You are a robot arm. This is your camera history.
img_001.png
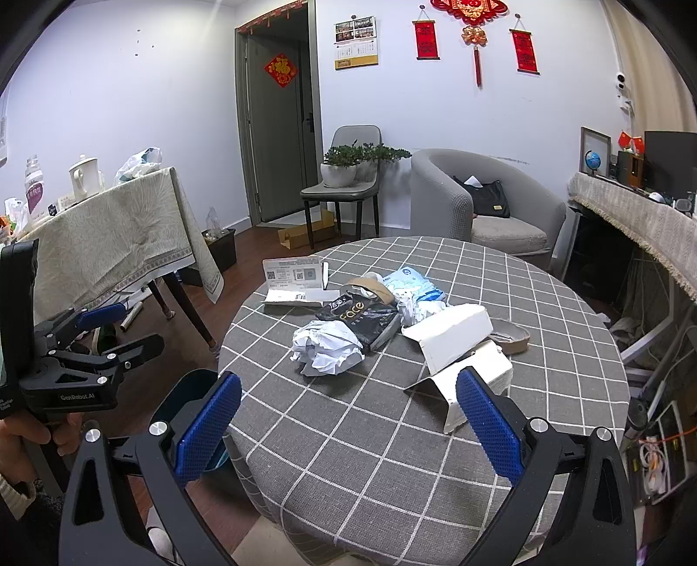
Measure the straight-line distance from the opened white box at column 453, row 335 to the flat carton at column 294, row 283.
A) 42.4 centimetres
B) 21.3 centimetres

B

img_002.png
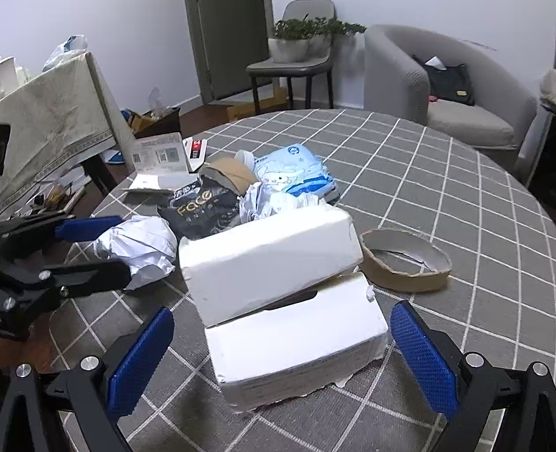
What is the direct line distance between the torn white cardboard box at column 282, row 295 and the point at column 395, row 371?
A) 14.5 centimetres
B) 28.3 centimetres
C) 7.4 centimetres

C

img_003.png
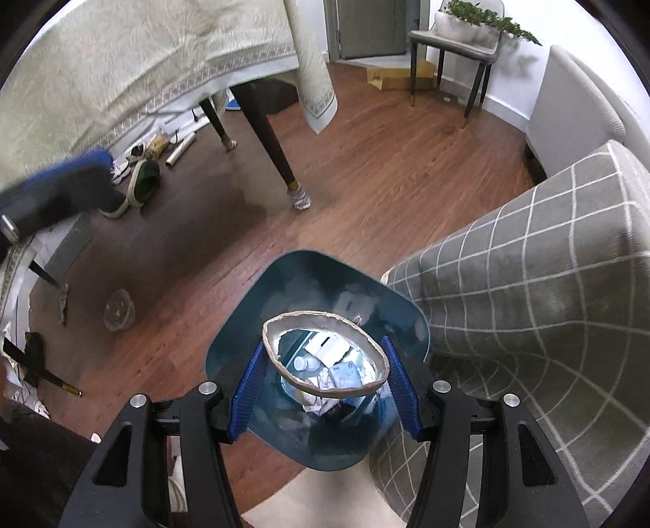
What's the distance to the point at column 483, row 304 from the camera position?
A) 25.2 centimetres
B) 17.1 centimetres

B

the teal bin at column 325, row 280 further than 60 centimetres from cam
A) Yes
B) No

B

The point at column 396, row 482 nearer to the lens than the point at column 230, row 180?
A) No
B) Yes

B

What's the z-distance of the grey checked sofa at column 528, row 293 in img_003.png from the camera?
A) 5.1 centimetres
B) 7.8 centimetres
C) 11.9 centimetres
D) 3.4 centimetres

C

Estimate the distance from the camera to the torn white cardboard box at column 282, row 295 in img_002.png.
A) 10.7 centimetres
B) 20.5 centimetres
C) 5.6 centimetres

A

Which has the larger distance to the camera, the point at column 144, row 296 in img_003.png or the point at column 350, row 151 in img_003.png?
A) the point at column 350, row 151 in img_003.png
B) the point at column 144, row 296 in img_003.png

A

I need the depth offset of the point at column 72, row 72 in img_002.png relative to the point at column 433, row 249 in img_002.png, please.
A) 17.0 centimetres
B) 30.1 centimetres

B

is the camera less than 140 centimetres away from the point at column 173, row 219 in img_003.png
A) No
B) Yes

B

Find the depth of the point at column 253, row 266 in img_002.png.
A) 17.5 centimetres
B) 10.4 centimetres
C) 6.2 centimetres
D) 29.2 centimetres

B

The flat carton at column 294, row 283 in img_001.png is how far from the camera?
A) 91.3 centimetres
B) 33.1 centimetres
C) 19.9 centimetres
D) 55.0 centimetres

B

